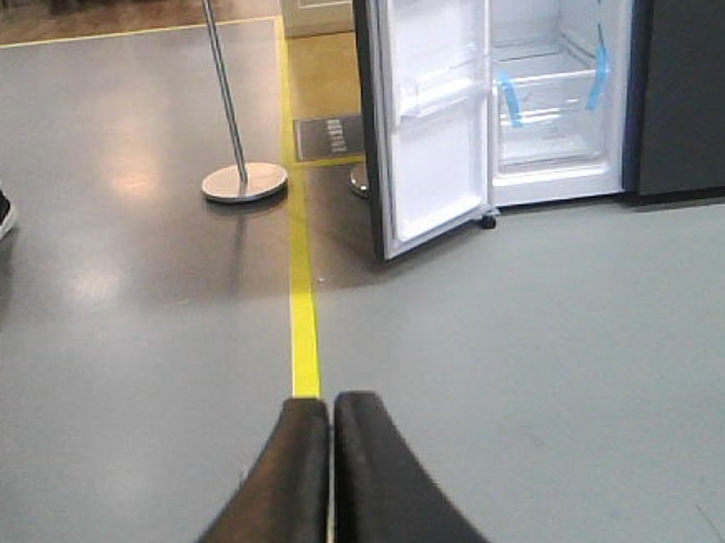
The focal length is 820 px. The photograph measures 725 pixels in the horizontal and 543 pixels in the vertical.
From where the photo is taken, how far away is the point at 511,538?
4.077 feet

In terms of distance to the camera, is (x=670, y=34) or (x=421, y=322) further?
(x=670, y=34)

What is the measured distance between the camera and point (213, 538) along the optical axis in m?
0.079

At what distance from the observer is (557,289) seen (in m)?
1.835

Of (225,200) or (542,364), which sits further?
(225,200)

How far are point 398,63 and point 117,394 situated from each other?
895mm

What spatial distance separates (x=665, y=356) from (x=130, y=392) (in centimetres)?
104.3

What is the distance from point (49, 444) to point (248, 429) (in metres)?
0.378

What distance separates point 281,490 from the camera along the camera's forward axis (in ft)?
0.292

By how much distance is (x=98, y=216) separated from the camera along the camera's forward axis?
243.8cm

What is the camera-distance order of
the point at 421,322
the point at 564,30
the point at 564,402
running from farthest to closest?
the point at 564,30
the point at 421,322
the point at 564,402

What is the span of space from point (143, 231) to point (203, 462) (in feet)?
3.422

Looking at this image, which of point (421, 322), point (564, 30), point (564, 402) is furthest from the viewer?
point (564, 30)

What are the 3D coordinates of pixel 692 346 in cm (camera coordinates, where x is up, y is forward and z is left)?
(-14.2, 161.3, -62.9)

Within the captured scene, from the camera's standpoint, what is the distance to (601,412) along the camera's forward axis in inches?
57.80

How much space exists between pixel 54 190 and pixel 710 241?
1972 mm

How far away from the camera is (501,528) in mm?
1260

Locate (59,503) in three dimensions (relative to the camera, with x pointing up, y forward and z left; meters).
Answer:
(-0.394, 1.391, 0.513)

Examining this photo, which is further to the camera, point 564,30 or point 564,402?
point 564,30

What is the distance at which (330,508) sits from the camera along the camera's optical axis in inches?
4.00

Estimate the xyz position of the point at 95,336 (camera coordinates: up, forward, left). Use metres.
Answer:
(-0.148, 1.848, 0.605)

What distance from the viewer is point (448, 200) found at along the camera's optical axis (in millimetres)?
1999

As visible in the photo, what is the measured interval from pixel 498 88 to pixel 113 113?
1.919 m
